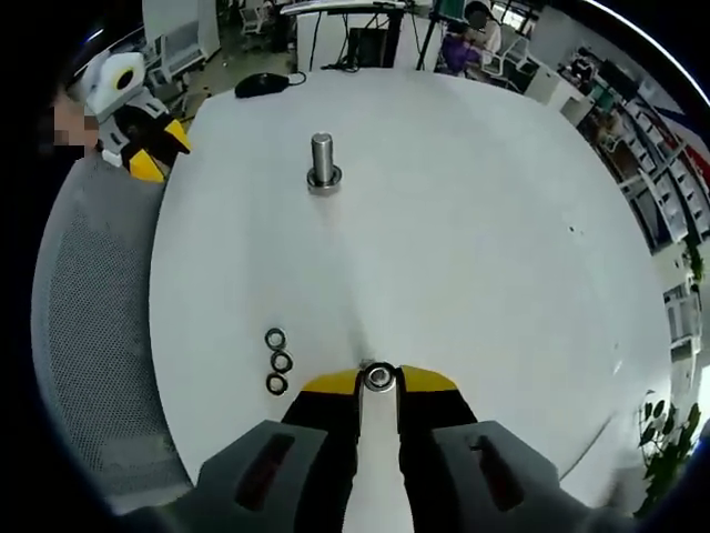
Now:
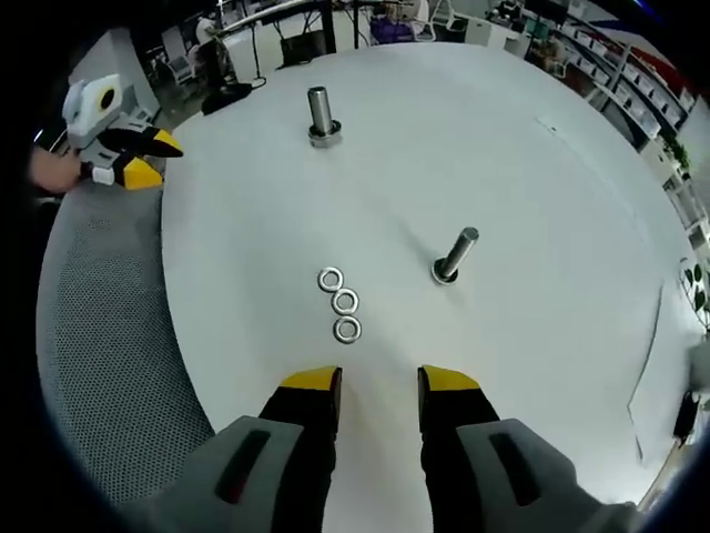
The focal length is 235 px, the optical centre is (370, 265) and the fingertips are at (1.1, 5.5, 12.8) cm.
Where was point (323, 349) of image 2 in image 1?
[255, 390]
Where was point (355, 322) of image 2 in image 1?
[285, 380]
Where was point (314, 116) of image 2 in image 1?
[315, 162]
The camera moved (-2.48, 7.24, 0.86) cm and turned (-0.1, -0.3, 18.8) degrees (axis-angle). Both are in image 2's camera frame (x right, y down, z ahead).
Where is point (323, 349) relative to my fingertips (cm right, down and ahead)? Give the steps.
In image 1: (255, 390)
Lens distortion: too large to triangulate
Estimated depth ≈ 15.2 cm
Right of the camera ≈ -3.3 cm
Down from the camera ≈ 5.8 cm
Offset = (right, down, depth) − fingertips = (-3.3, 5.8, 15.2) − (1.1, 5.5, 12.8) = (-4.4, 0.3, 2.4) cm
If I closed now, would that point be between the fingertips? no
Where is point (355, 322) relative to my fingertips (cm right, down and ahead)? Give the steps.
In image 1: (285, 380)
Lens distortion: too large to triangulate
Estimated depth ≈ 15.9 cm
Right of the camera ≈ -1.1 cm
Down from the camera ≈ 4.0 cm
Offset = (right, down, depth) − fingertips = (-1.1, 4.0, 15.9) − (1.1, 5.5, 12.8) = (-2.2, -1.5, 3.1) cm
If I closed now, would that point be between the fingertips? no
